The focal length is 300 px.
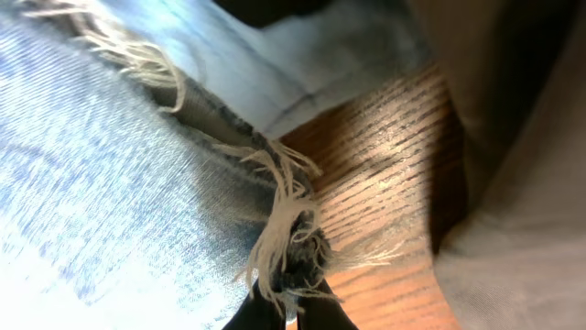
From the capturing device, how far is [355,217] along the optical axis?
0.315 ft

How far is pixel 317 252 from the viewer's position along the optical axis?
0.103m

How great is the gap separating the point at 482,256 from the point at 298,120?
0.070 meters

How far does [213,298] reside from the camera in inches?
4.95

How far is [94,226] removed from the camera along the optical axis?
112 mm

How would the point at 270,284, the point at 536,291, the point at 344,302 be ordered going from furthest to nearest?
the point at 344,302 → the point at 536,291 → the point at 270,284

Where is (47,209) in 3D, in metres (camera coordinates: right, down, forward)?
(-0.090, 0.017, 0.109)

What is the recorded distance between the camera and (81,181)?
99 millimetres

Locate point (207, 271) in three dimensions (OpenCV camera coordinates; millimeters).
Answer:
(-33, 43, 118)

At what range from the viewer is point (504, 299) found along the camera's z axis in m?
0.100

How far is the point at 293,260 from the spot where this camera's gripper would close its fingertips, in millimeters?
4

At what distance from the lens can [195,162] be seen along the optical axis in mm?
91

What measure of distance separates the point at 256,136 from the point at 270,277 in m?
0.038

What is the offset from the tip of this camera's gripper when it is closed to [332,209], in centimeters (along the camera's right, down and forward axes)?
(1.4, -2.0, 0.1)

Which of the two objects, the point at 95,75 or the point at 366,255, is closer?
the point at 95,75

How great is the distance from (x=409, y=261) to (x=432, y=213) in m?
0.024

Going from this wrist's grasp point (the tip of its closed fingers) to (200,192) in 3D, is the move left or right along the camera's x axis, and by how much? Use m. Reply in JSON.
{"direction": "left", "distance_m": 0.030}

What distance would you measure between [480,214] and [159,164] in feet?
0.317

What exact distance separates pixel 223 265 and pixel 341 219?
5.1cm

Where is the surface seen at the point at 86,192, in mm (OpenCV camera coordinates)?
(-70, 10, 102)

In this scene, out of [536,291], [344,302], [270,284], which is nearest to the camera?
[270,284]

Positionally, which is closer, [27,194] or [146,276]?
[27,194]

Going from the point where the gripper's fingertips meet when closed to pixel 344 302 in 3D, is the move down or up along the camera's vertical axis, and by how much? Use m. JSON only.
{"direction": "down", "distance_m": 0.022}

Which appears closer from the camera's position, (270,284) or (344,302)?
(270,284)

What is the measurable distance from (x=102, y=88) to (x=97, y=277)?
0.313ft

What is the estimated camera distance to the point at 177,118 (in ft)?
0.275

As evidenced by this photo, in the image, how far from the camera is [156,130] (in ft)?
0.282
